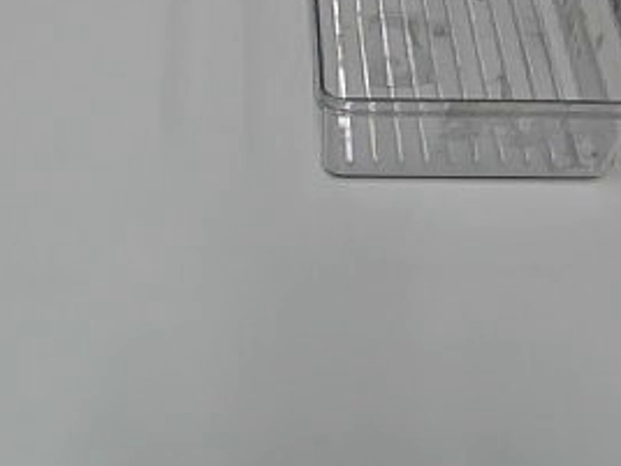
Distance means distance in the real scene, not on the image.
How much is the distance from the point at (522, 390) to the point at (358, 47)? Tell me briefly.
It's about 19.3 cm.
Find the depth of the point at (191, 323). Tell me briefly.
Looks like 42.5 cm.
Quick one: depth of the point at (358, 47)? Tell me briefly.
The depth is 53.3 cm.
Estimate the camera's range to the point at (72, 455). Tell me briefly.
It's about 38.8 cm away.
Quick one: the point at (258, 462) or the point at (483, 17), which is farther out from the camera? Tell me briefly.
The point at (483, 17) is the farther one.
